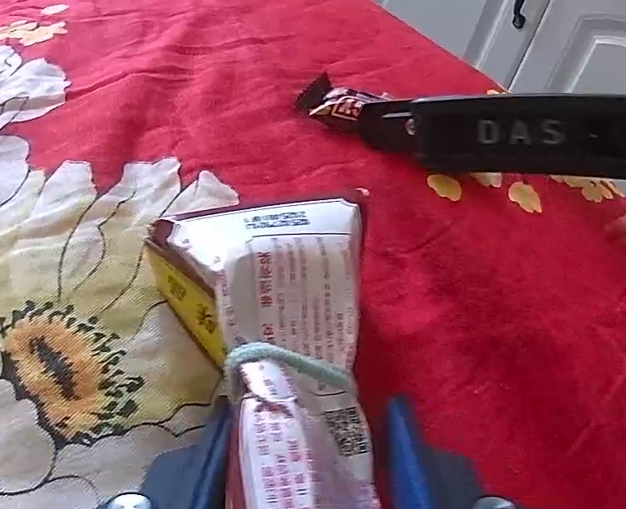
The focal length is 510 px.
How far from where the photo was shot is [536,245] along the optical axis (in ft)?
0.64

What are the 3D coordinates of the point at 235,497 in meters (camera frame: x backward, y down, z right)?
(-0.083, 0.043, -0.014)

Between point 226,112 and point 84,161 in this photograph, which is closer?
point 84,161

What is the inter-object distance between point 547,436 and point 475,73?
0.728 feet

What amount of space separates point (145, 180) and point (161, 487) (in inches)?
4.21

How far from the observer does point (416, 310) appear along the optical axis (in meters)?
0.15

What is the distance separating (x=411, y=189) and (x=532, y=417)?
0.329 ft

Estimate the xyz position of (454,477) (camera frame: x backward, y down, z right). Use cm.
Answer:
(-8.8, 4.2, 2.7)

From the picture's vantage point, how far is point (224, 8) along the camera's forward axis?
0.28m

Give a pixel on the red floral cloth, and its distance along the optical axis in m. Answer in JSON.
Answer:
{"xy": [142, 44], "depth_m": 0.231}

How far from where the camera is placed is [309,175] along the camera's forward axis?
18.5cm

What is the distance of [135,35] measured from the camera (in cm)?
23.7

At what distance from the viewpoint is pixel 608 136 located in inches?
3.94

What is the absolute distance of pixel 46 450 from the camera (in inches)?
3.70

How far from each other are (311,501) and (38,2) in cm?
32.1

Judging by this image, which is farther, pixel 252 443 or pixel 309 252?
pixel 309 252

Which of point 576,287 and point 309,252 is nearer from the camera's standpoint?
point 309,252

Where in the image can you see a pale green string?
(287,361)

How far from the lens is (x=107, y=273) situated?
13.2 centimetres
